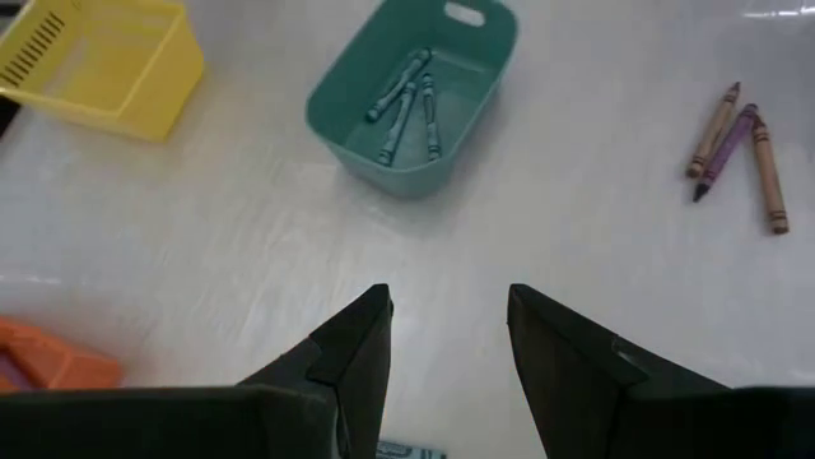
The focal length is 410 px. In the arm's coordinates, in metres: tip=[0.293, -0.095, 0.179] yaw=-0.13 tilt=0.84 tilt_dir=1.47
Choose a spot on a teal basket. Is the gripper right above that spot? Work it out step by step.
Teal basket: pixel (465, 29)
Going straight down, the gripper lands at: (438, 391)
Error right in the image ≈ 0.029 m
Error up in the image ≈ 0.260 m
Image right, in the arm's axes = (cos(yaw), sin(yaw)) = (cos(-0.13), sin(-0.13)) = (0.992, -0.130)
Image up, in the arm's axes = (-sin(yaw), cos(yaw)) = (0.130, 0.992)
Move = error right · image right + error up · image up = 0.029 · (0.992, -0.130) + 0.260 · (0.130, 0.992) = (0.063, 0.254) m
Goal = tip + move = (0.293, -0.095) + (0.063, 0.254) = (0.356, 0.159) m
Distance to move = √(0.063² + 0.254²) = 0.262 m
Lined up (within 0.02 m)? 0.262 ≥ 0.02, so no
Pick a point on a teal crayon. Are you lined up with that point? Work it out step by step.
Teal crayon: pixel (423, 56)
Going straight down, the gripper lands at: (438, 391)
Error right in the image ≈ -0.005 m
Error up in the image ≈ 0.264 m
Image right, in the arm's axes = (cos(yaw), sin(yaw)) = (cos(-0.13), sin(-0.13)) = (0.992, -0.130)
Image up, in the arm's axes = (-sin(yaw), cos(yaw)) = (0.130, 0.992)
Move = error right · image right + error up · image up = -0.005 · (0.992, -0.130) + 0.264 · (0.130, 0.992) = (0.029, 0.263) m
Goal = tip + move = (0.293, -0.095) + (0.029, 0.263) = (0.322, 0.168) m
Distance to move = √(0.029² + 0.263²) = 0.265 m
Lined up (within 0.02 m)? 0.265 ≥ 0.02, so no
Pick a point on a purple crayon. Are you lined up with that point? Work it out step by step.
Purple crayon: pixel (743, 125)
Going straight down, the gripper lands at: (438, 391)
Error right in the image ≈ 0.227 m
Error up in the image ≈ 0.176 m
Image right, in the arm's axes = (cos(yaw), sin(yaw)) = (cos(-0.13), sin(-0.13)) = (0.992, -0.130)
Image up, in the arm's axes = (-sin(yaw), cos(yaw)) = (0.130, 0.992)
Move = error right · image right + error up · image up = 0.227 · (0.992, -0.130) + 0.176 · (0.130, 0.992) = (0.248, 0.145) m
Goal = tip + move = (0.293, -0.095) + (0.248, 0.145) = (0.541, 0.050) m
Distance to move = √(0.248² + 0.145²) = 0.287 m
Lined up (within 0.02 m)? 0.287 ≥ 0.02, so no
